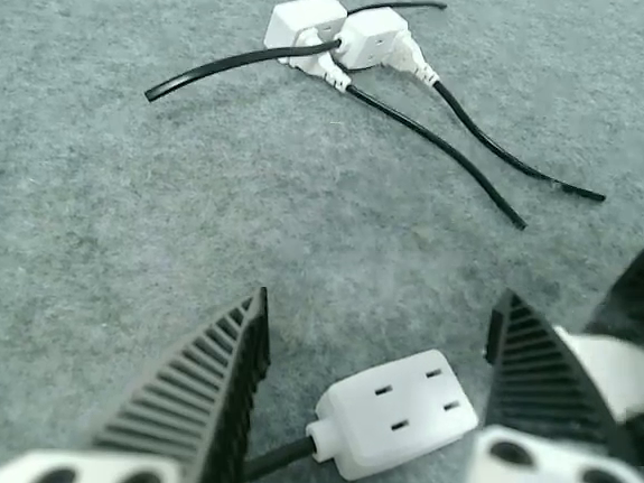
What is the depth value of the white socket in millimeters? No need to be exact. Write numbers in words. One hundred sixty-eight millimetres
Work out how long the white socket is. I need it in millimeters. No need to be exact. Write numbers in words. Fifty-six millimetres
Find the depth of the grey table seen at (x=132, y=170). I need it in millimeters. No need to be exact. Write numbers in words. Two hundred twenty-eight millimetres
